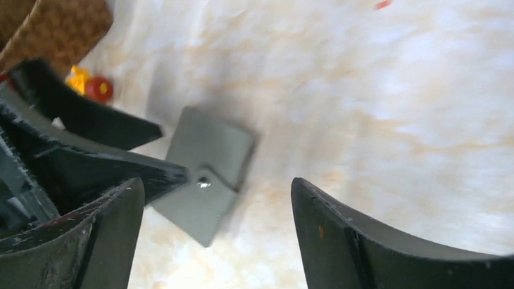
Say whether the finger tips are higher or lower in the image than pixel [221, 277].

higher

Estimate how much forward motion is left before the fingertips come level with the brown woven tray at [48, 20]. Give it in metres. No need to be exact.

0.20 m

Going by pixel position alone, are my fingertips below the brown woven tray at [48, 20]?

yes

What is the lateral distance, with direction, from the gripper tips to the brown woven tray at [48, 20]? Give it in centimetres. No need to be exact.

left: 17 cm

